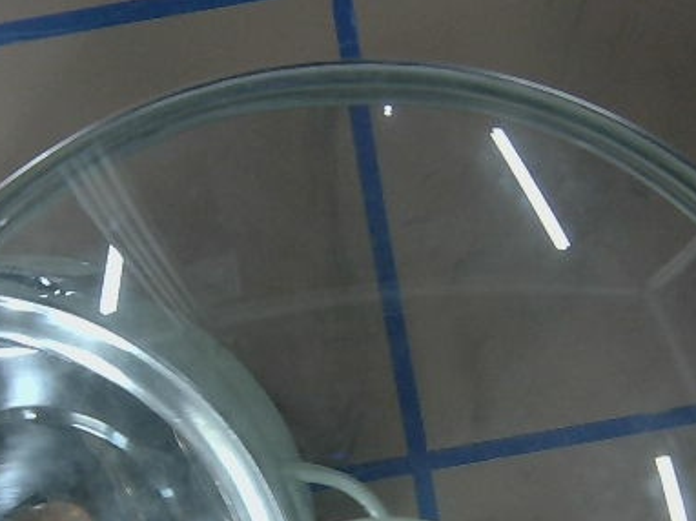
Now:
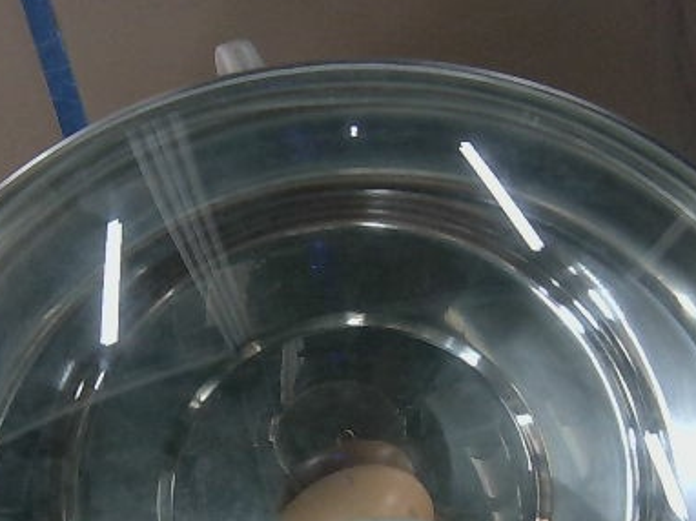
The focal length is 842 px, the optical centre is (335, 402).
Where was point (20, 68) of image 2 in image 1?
out of view
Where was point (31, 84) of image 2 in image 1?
out of view
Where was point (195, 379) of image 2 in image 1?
out of view
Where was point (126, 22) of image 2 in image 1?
out of view
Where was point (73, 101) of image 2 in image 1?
out of view
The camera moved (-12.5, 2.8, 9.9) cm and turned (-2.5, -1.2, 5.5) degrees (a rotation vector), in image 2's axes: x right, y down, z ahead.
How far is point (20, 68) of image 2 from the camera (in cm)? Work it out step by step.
Match in image 1: out of view, so can't triangulate
Depth by eye ≈ 30.1 cm
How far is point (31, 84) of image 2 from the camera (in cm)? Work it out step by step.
Match in image 1: out of view, so can't triangulate
Depth by eye ≈ 30.2 cm
